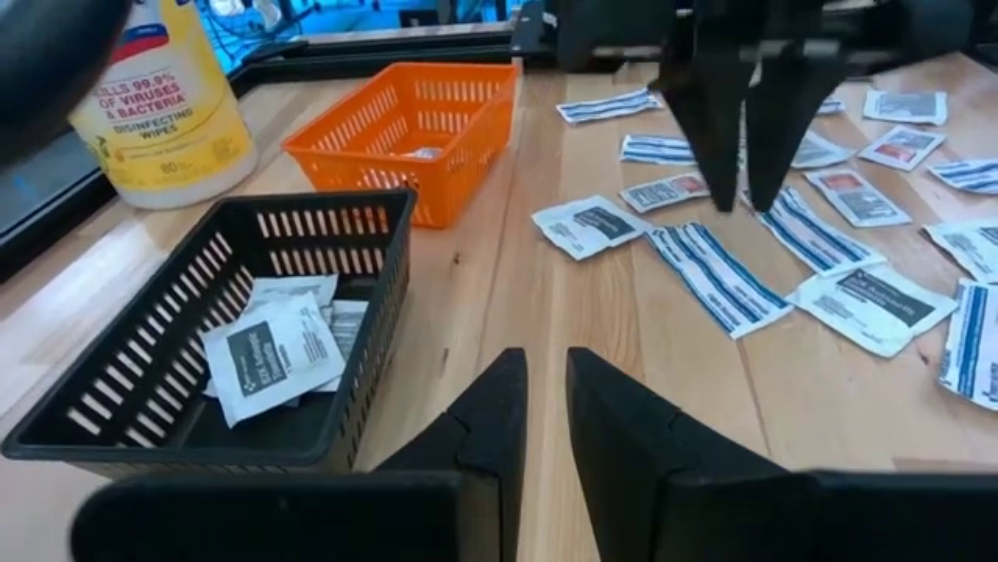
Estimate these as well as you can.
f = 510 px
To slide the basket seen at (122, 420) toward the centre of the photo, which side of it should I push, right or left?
Left

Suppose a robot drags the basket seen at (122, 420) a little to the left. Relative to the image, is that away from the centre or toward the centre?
Away from the centre

